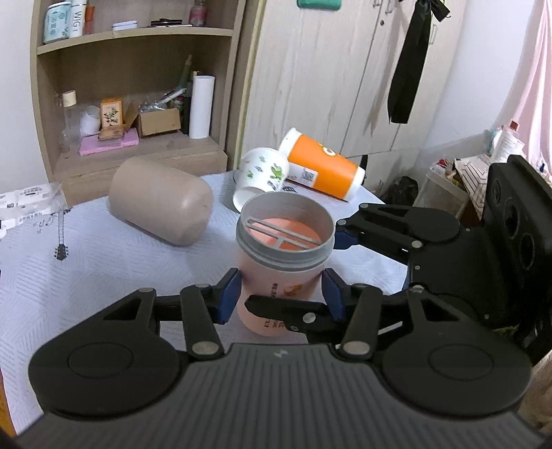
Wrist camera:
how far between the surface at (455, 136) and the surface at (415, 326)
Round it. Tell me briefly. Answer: 1.44 m
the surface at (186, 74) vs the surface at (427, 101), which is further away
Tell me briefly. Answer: The farther one is the surface at (427, 101).
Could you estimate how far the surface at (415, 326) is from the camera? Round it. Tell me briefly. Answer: 0.07 m.
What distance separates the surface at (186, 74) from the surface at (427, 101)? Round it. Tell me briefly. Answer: About 1.08 m.
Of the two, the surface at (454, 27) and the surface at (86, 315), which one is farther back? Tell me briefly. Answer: My answer is the surface at (454, 27).
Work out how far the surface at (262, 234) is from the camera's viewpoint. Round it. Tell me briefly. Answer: 0.16 m.
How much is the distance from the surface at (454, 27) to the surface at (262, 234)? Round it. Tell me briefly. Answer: They're about 1.41 m apart.
